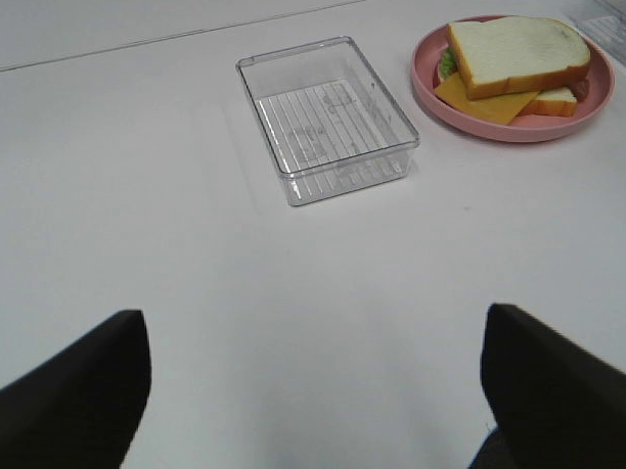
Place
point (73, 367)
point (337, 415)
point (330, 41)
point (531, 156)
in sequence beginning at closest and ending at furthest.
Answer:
point (73, 367) → point (337, 415) → point (531, 156) → point (330, 41)

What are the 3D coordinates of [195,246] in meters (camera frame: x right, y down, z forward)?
(-0.104, 0.011, 0.448)

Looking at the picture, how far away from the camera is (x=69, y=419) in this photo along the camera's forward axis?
85 mm

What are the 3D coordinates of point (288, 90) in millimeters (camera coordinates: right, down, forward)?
(-28, -169, 583)

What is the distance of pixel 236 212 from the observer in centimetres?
47.1

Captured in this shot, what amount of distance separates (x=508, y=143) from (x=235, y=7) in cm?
43.0

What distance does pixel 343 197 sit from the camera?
1.567 ft

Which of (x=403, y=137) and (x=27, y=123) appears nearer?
(x=403, y=137)

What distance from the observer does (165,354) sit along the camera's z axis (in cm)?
38.7

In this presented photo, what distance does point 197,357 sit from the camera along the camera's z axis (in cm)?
38.4

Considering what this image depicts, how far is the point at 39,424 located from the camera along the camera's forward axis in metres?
0.076

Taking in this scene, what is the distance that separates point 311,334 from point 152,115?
0.325 meters

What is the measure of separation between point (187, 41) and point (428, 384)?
52.6 cm

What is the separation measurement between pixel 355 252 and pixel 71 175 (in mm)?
299

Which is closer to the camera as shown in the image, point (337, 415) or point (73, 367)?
point (73, 367)

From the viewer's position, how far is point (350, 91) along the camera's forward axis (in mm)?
577

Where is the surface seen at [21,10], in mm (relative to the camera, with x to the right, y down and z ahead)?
(-421, -325, 723)

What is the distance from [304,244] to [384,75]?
26.6 centimetres

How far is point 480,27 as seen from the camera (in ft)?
1.803

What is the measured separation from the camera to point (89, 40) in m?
0.666

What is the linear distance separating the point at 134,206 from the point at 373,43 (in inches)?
14.36

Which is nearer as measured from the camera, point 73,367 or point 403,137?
point 73,367

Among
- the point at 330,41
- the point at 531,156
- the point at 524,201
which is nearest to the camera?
the point at 524,201
